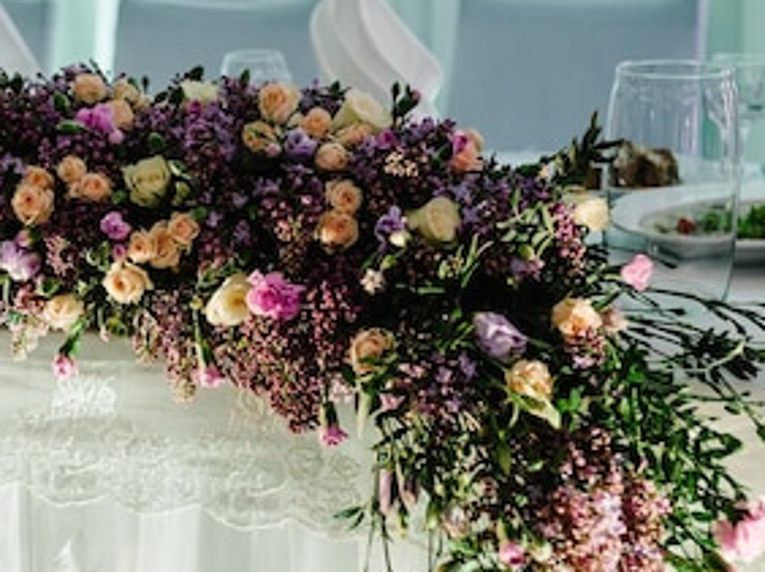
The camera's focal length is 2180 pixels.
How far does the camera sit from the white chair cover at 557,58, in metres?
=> Roughly 3.04 metres.
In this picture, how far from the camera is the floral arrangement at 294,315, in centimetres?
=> Estimated at 161 centimetres.
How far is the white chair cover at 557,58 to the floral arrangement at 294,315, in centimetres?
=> ~154 centimetres
